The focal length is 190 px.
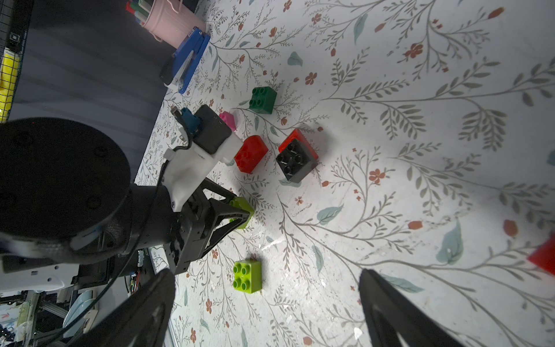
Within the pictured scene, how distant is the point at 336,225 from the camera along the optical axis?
203 millimetres

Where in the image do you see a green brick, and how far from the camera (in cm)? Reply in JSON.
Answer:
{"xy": [262, 100], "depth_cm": 28.0}

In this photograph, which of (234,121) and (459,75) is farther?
(234,121)

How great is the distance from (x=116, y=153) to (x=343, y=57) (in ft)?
0.79

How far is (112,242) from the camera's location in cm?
16.6

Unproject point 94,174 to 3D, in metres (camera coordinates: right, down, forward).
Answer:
(-0.095, 0.002, 0.106)

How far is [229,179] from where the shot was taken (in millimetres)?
330

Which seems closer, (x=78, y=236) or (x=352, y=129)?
(x=78, y=236)

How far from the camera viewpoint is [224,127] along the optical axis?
189 millimetres

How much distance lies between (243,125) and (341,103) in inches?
6.55

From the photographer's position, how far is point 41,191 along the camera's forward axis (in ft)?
0.31

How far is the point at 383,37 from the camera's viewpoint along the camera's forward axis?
20.4cm

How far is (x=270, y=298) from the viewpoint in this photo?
0.786 ft

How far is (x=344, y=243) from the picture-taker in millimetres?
195

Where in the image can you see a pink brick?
(230,120)

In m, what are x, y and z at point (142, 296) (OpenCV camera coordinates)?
(-0.049, 0.046, 0.075)

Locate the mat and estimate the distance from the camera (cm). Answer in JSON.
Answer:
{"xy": [421, 180], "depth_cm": 16.4}

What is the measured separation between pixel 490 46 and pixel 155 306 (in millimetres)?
268

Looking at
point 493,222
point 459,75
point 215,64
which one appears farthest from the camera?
point 215,64

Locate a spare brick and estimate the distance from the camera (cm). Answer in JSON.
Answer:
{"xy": [247, 275], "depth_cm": 24.4}

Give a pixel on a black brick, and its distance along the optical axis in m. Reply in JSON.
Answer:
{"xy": [295, 161], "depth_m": 0.202}

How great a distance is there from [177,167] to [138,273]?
44.3cm
